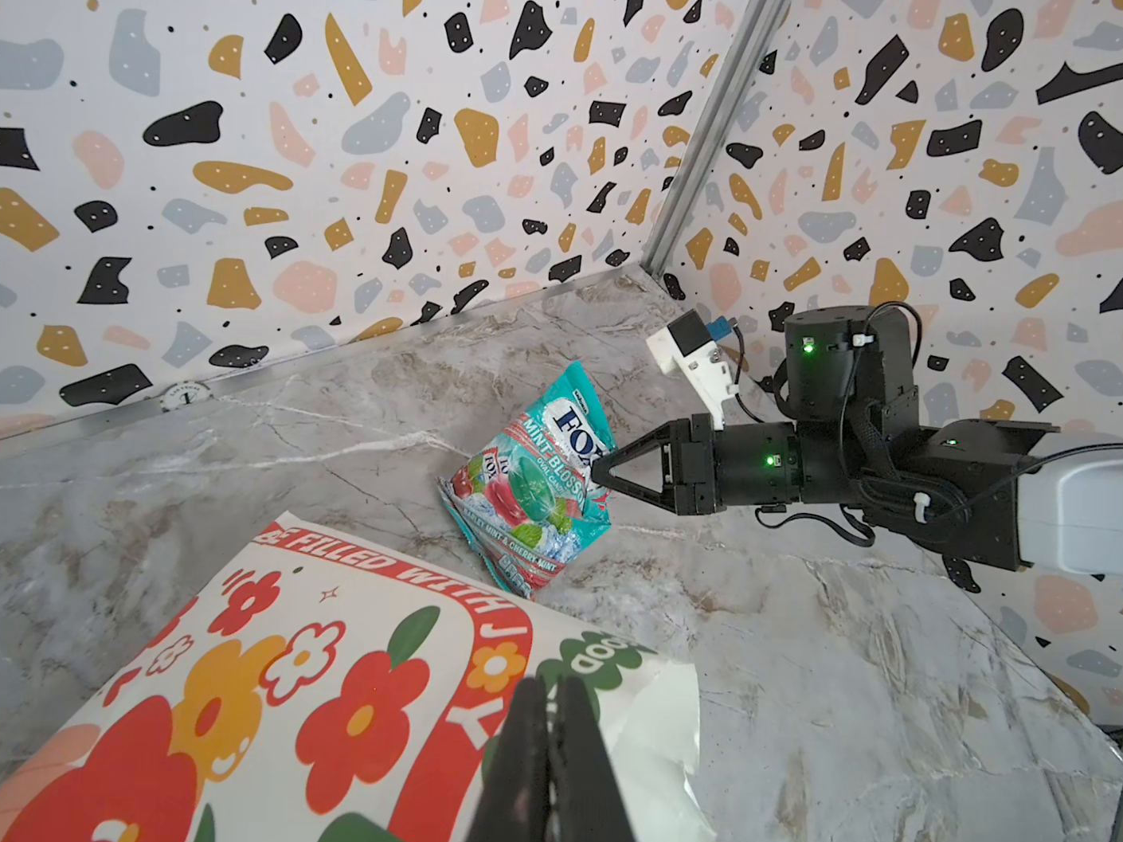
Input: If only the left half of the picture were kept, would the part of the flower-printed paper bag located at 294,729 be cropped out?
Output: no
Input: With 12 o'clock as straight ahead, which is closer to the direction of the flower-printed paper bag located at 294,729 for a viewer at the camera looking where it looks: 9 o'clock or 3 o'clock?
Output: 9 o'clock
